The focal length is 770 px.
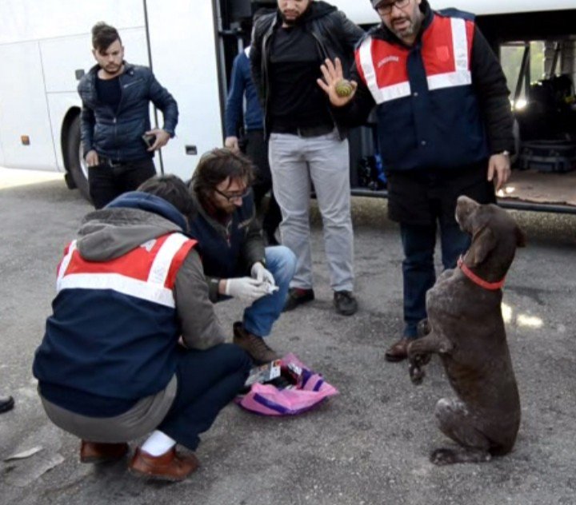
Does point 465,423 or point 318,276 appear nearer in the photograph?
point 465,423

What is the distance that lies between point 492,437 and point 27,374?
7.84 ft

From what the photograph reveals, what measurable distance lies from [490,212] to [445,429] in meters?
0.82

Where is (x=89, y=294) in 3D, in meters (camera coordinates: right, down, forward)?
(-0.64, 0.14, 2.50)

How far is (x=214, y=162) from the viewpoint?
10.6 feet

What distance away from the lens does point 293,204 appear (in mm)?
4449

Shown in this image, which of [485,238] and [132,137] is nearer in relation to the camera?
[485,238]

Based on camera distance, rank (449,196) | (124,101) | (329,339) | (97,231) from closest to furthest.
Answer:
(97,231) < (449,196) < (329,339) < (124,101)

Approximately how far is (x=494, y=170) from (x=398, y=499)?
1.53 m

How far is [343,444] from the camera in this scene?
3057 millimetres

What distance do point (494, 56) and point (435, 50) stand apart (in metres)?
0.27

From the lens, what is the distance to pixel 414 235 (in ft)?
12.0

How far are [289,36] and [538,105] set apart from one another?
13.6ft

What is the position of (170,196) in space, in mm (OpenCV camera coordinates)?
(-429, -206, 2820)

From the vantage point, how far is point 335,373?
3744 mm

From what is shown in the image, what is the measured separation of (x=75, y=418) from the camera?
2.58 m

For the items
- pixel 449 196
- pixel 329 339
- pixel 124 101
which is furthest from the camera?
pixel 124 101

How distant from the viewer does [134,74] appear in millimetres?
5109

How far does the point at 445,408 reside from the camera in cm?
283

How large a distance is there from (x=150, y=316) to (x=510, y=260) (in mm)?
1239

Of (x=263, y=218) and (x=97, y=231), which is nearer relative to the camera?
(x=97, y=231)

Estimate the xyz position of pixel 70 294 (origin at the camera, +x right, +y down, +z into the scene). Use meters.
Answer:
(-0.71, 0.14, 2.54)

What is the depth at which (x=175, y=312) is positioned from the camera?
265 centimetres
